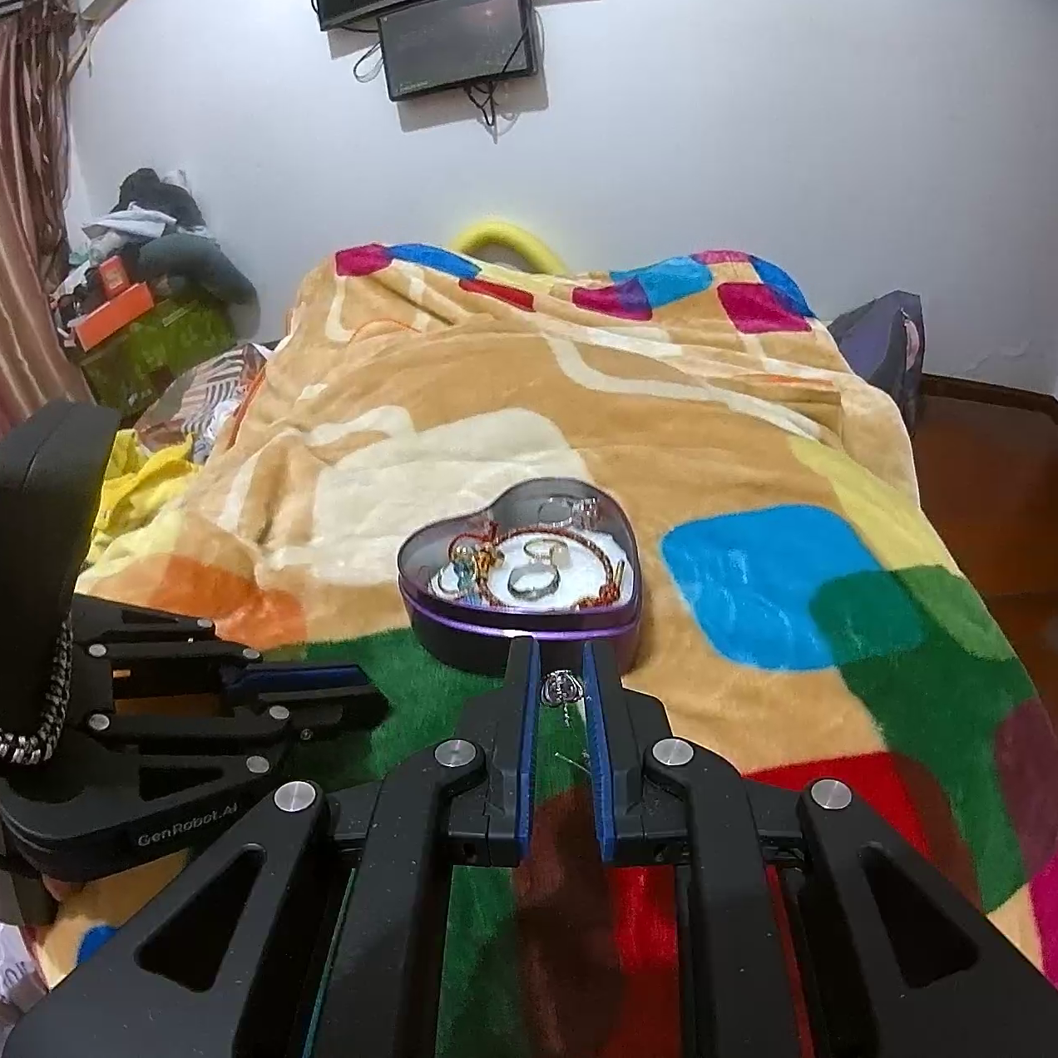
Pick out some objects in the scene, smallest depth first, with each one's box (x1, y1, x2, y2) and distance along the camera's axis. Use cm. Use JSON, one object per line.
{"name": "beaded bracelet", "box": [476, 525, 624, 610], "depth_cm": 19.2}
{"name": "silver ring", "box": [507, 561, 561, 602], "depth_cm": 21.1}
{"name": "heart-shaped tin box", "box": [398, 478, 644, 675], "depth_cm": 21.7}
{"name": "yellow cloth", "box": [87, 430, 199, 564], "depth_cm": 47.3}

